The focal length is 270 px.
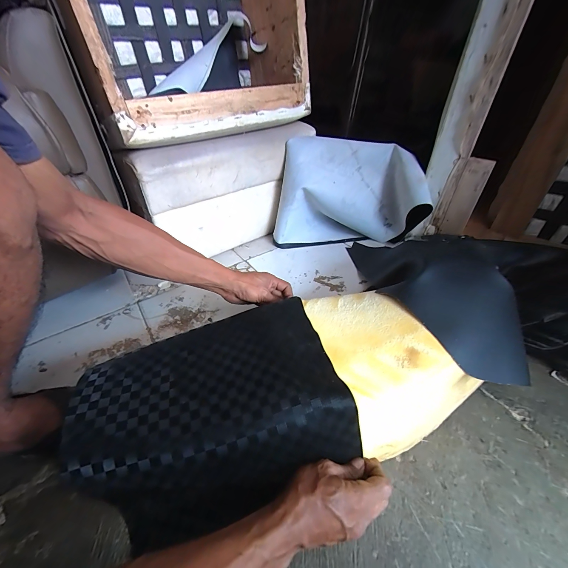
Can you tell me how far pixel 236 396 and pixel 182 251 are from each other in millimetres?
242

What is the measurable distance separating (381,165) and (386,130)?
1.885 feet

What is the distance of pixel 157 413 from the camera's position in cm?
32.4

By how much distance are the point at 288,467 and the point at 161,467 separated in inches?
5.67

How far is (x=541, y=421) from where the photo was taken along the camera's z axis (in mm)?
428

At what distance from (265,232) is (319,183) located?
235mm

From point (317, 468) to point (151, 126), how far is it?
66.0cm

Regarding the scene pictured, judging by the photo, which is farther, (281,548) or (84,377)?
(84,377)

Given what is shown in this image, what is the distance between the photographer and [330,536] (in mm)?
276

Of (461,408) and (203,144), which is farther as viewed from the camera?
(203,144)

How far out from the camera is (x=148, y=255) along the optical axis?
1.329 feet

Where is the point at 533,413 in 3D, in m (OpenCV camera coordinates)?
(0.409, 0.211, 0.438)

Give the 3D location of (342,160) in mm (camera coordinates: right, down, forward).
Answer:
(165, -348, 753)

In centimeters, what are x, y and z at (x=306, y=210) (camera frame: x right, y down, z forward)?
(6.6, -21.8, 79.5)

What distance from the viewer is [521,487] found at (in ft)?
1.190

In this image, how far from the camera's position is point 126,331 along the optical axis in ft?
1.909

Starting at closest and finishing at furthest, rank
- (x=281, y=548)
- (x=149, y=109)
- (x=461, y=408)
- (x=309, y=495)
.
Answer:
1. (x=281, y=548)
2. (x=309, y=495)
3. (x=461, y=408)
4. (x=149, y=109)

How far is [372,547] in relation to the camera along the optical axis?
322 millimetres

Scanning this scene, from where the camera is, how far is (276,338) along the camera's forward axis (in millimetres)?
401

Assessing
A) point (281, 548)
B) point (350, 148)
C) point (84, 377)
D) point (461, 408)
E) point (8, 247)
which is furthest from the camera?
point (350, 148)

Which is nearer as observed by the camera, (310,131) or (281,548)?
(281,548)

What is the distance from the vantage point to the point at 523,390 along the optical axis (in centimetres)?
46.9

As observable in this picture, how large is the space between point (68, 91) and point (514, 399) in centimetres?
96.9
